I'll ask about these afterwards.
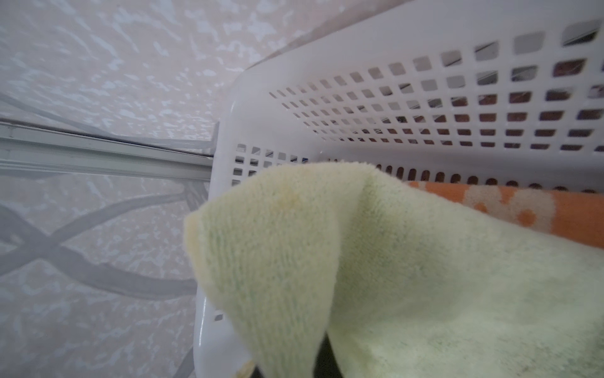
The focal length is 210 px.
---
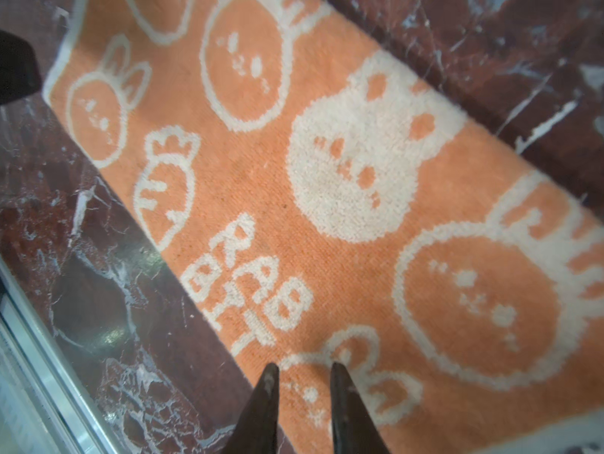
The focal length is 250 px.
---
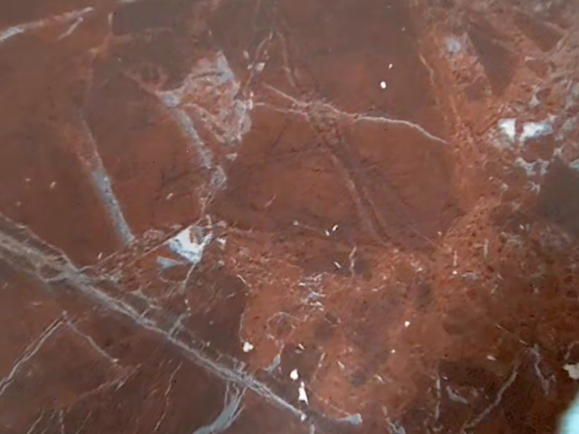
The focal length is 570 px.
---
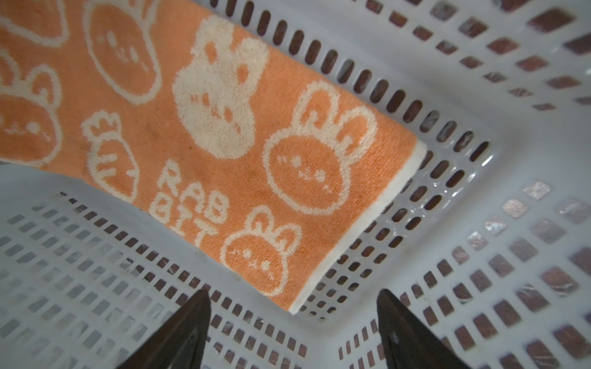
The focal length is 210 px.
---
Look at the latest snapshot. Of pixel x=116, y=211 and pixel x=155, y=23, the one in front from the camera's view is pixel x=155, y=23.
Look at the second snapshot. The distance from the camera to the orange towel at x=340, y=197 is 9.5 centimeters.
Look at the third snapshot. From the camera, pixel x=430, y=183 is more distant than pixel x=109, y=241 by 2.8 centimeters.
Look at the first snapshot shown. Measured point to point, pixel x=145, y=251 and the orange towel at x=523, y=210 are 35.7 centimeters apart.
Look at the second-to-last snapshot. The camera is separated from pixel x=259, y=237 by 17.0 centimeters.
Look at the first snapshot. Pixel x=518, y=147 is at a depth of 11.9 centimeters.
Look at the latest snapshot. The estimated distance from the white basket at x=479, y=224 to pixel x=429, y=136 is 5.6 centimeters.
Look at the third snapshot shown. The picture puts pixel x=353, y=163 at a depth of 18.2 centimeters.
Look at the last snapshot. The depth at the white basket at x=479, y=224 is 11.6 centimeters.
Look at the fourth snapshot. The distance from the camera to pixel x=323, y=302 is 17.4 centimeters.
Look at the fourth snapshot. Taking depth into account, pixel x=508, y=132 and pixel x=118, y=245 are 28.1 centimeters apart.
